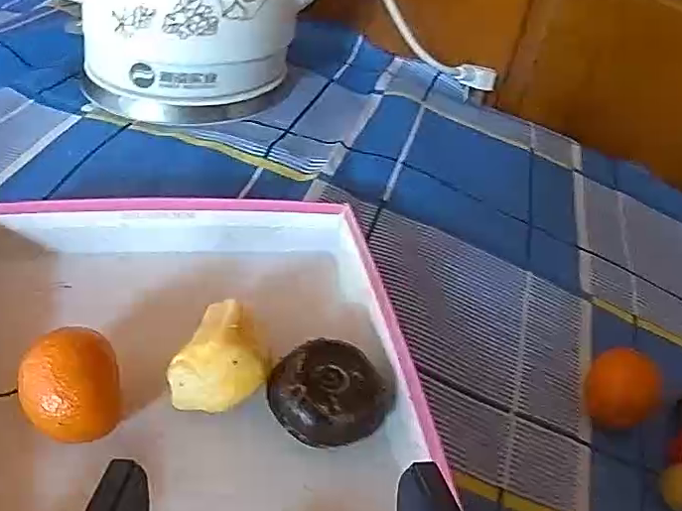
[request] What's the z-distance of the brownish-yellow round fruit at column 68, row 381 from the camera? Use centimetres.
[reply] roughly 19.6 centimetres
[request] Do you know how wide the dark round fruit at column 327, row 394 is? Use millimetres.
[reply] roughly 42 millimetres
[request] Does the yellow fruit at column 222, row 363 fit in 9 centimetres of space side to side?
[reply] yes
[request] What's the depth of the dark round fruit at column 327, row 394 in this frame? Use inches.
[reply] roughly 8.7 inches
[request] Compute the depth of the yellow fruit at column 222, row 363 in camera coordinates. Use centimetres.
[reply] roughly 21.6 centimetres
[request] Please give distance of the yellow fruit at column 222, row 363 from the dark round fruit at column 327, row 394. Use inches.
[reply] roughly 1.6 inches
